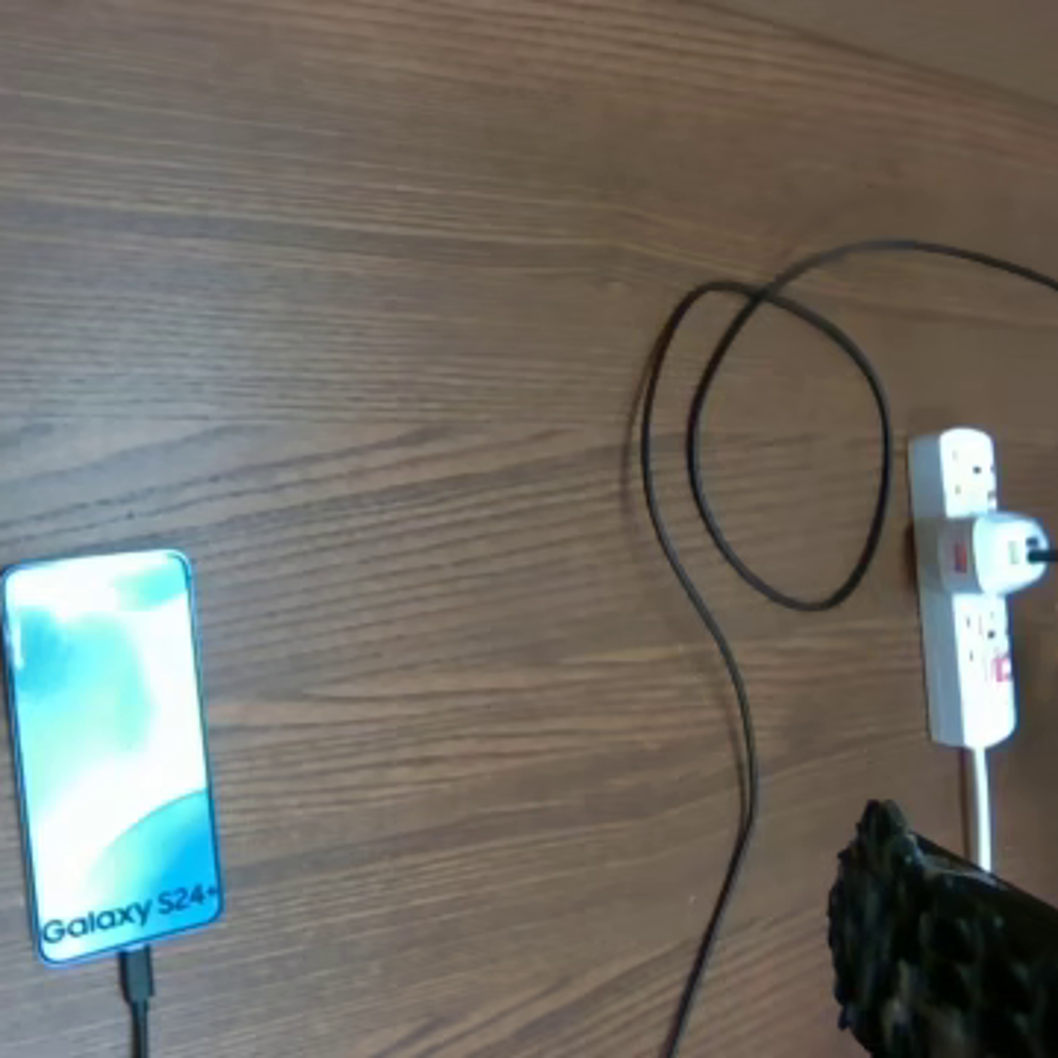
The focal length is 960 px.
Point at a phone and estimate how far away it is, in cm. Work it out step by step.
Location: (92, 612)
Opposite edges: (91, 556), (130, 945)
Span in pixels = √((130 - 91)² + (945 - 556)²) = 391 px
Actual span ≈ 15.8 cm
Depth = focal length · actual span / span in pixels = 960 · 15.8 / 391 = 38.8 cm
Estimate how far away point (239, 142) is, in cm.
42.9
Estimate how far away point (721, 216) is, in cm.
56.4
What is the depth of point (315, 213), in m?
0.445
